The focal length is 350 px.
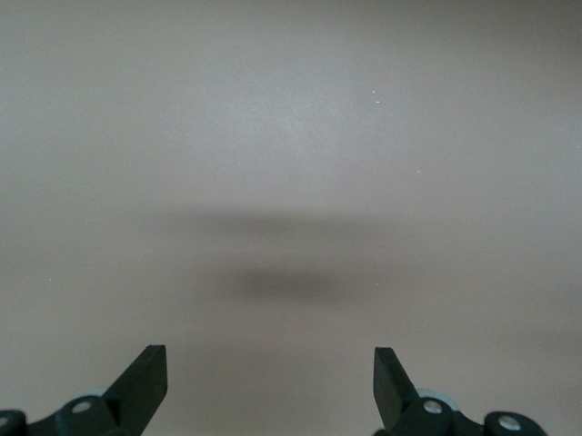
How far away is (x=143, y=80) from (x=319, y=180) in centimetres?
25.1

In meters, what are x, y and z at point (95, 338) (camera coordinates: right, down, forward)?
(-0.273, 0.159, 0.482)

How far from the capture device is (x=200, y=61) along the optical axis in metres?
0.43

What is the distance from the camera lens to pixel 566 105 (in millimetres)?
443

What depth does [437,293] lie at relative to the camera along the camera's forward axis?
47.8 centimetres

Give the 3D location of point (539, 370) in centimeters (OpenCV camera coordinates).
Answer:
(34.7, 20.8, 49.5)

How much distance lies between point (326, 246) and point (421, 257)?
12.9cm

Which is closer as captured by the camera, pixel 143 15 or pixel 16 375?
pixel 143 15

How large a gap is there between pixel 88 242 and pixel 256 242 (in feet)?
0.72

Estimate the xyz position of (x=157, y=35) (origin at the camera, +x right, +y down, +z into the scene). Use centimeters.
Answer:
(-16.4, -22.7, 42.4)

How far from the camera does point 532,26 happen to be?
43.0 cm

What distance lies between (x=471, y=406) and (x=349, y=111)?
470mm

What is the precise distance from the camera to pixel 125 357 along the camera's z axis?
1.712ft

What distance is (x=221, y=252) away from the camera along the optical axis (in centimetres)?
46.6

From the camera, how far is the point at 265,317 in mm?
480

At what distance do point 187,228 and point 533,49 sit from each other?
0.49 metres

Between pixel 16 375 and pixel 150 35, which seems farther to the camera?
pixel 16 375

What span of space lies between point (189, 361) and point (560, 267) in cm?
52.3

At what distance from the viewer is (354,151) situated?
0.45 m

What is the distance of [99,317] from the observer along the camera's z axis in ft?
1.57
